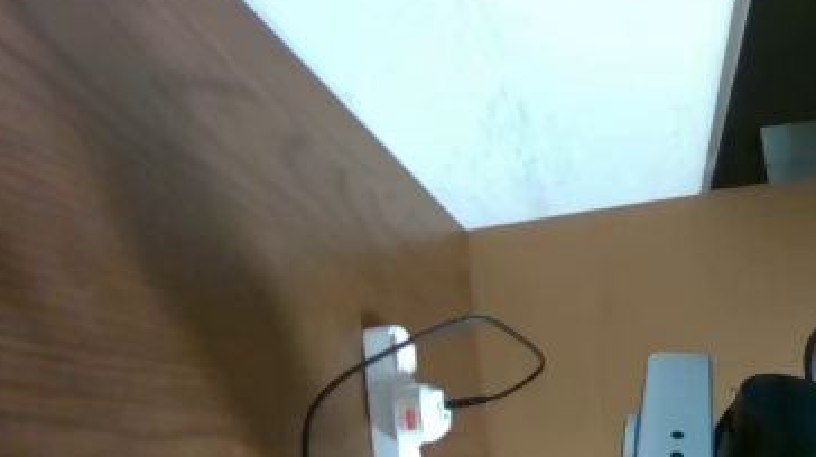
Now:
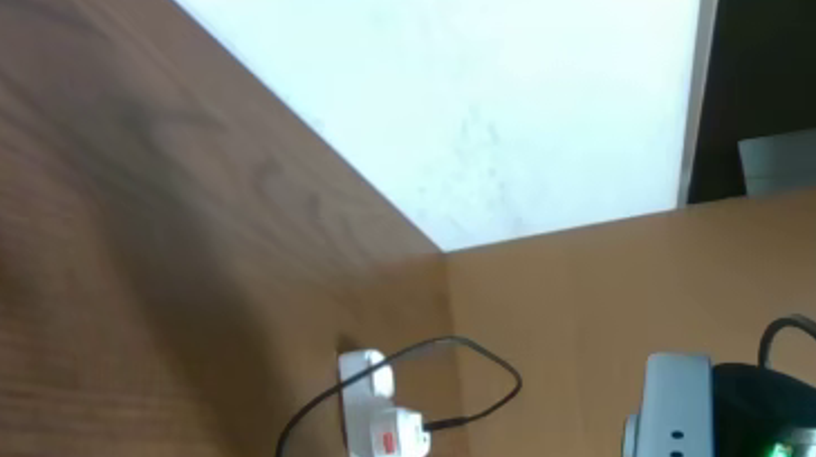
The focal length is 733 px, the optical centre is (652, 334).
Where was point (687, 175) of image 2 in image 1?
[712, 161]
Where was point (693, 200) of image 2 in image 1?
[717, 186]
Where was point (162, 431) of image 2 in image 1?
[192, 399]
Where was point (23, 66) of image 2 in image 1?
[65, 28]
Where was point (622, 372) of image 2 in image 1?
[640, 357]
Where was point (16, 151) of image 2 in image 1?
[57, 114]
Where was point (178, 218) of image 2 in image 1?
[211, 187]
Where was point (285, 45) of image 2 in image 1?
[319, 16]
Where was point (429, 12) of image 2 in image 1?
out of view
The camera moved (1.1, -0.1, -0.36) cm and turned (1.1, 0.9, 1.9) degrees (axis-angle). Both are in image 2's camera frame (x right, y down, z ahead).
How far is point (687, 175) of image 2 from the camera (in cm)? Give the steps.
In image 1: (712, 161)
Lens distortion: small
Corrected for the turn = (712, 161) rotated by (-1.1, -0.9, -1.9) degrees = (695, 174)
Disparity in x = 695 - 687 = 8 px, too small to triangulate
Estimated depth ~ 96.7 cm
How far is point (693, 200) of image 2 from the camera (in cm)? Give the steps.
In image 1: (717, 186)
Lens distortion: small
Corrected for the turn = (717, 186) rotated by (-1.1, -0.9, -1.9) degrees = (701, 199)
Disparity in x = 701 - 693 = 8 px, too small to triangulate
Estimated depth ~ 106.4 cm
